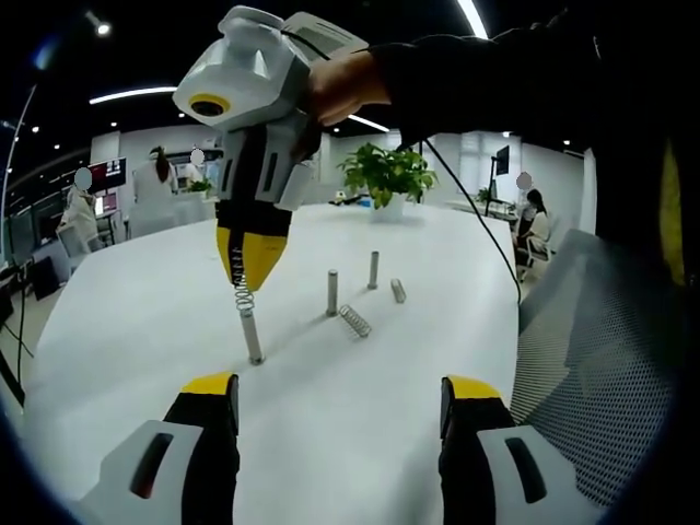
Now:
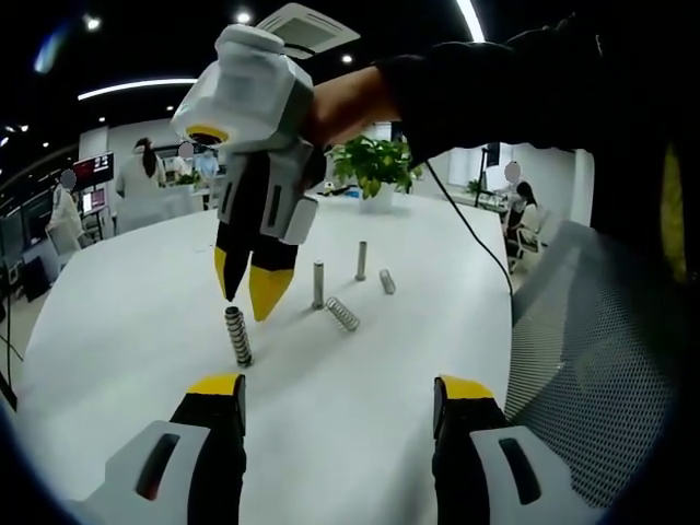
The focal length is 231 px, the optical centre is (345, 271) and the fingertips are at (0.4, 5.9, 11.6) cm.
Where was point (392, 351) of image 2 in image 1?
[401, 357]
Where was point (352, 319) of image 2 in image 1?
[364, 326]
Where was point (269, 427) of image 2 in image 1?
[274, 429]
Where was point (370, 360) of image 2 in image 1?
[380, 365]
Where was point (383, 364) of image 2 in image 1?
[393, 369]
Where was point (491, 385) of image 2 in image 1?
[498, 385]
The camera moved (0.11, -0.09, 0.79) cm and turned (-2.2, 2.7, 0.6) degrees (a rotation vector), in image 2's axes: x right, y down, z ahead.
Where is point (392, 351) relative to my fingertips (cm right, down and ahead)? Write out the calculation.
Same point in image 1: (401, 357)
Lens distortion: small
Corrected for the turn = (401, 357) rotated by (2.2, -2.7, -0.6) degrees = (390, 346)
Parallax in y = 346 - 351 = -5 px, too small to triangulate
Depth ≈ 21.4 cm
Right of the camera ≈ 4.5 cm
Down from the camera ≈ 7.8 cm
Offset = (right, down, depth) - fingertips = (4.5, 7.8, 21.4) - (0.4, 5.9, 11.6) = (4.1, 1.9, 9.8) cm
Would closing now pinch that exact spot? no
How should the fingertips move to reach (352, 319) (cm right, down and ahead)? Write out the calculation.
Same point in image 1: (364, 326)
Lens distortion: small
Corrected for the turn = (364, 326) rotated by (2.2, -2.7, -0.6) degrees = (353, 316)
Parallax in y = 316 - 319 = -3 px, too small to triangulate
Depth ≈ 24.8 cm
Right of the camera = (x - centre x) × depth / focal length = (352 - 345) × 24.8 / 231 = 0.8 cm
Down from the camera = (y - centre y) × depth / focal length = (319 - 271) × 24.8 / 231 = 5.2 cm
Offset = (right, down, depth) - fingertips = (0.8, 5.2, 24.8) - (0.4, 5.9, 11.6) = (0.4, -0.7, 13.2) cm
Would closing now pinch that exact spot? no
